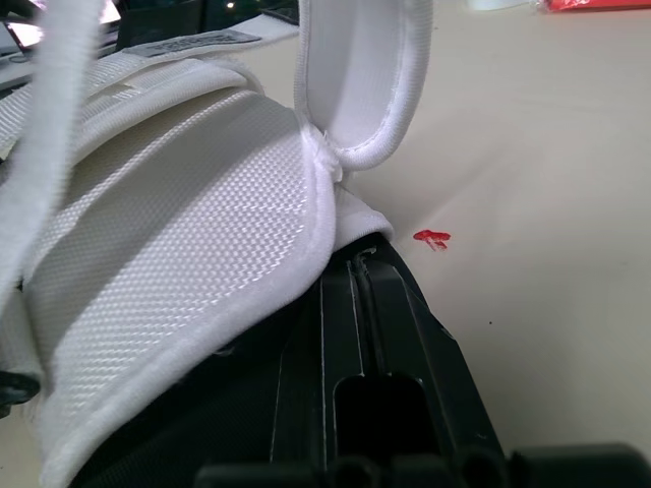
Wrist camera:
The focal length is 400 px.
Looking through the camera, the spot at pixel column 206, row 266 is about 3 in away.
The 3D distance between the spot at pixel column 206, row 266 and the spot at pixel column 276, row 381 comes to 1 in.
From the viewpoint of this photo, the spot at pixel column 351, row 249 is 3 in away.
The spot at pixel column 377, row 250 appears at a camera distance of 3 in.
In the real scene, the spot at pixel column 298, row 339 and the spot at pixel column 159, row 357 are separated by 1 in, point to point.
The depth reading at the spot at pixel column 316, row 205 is 3 in.
